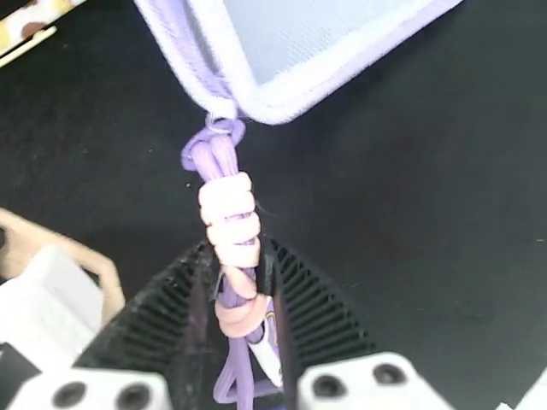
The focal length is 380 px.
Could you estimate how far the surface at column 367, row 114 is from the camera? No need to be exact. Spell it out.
twenty-four centimetres
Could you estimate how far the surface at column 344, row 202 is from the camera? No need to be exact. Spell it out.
twenty-five centimetres
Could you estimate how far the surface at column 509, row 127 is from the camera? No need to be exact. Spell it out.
twenty-seven centimetres
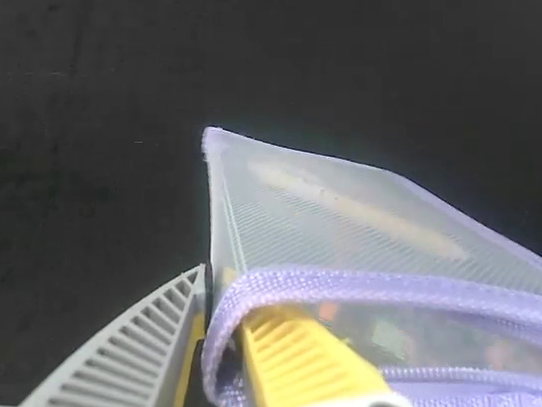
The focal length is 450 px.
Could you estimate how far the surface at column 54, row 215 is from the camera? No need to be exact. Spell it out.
thirty centimetres
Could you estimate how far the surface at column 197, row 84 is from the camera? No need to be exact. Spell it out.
thirty-four centimetres
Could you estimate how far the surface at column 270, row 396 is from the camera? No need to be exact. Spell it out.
eight centimetres
